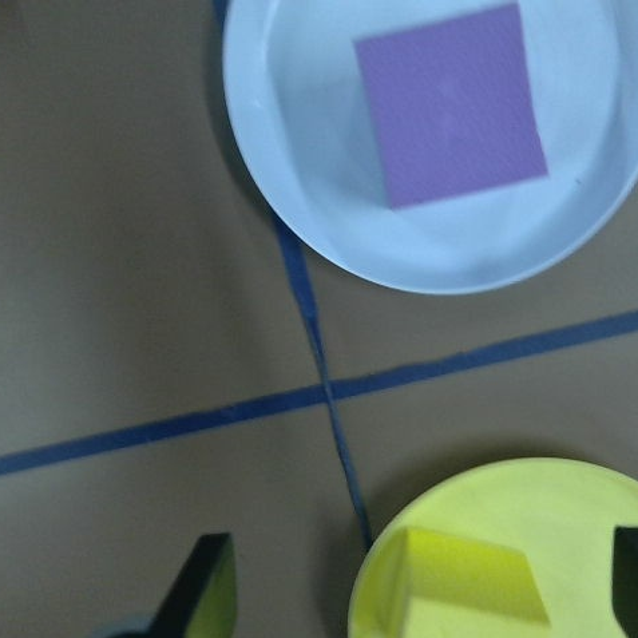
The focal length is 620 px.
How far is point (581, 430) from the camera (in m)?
0.31
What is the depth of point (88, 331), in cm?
30.9
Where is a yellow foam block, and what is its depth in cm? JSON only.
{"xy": [463, 575], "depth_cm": 28.0}
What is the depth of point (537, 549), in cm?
31.5
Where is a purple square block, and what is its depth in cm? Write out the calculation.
Pixel: (452, 102)
Endpoints: (372, 124), (528, 89)
Size in pixels = sqrt((528 - 372)^2 + (124 - 89)^2) = 160 px
Actual size ≈ 5.7 cm
Distance = focal length * actual size / size in pixels = 620 * 5.7 / 160 = 22.1 cm
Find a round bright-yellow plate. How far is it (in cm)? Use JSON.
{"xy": [585, 515], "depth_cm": 31.1}
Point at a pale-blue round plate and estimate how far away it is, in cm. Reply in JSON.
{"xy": [292, 162], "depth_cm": 28.5}
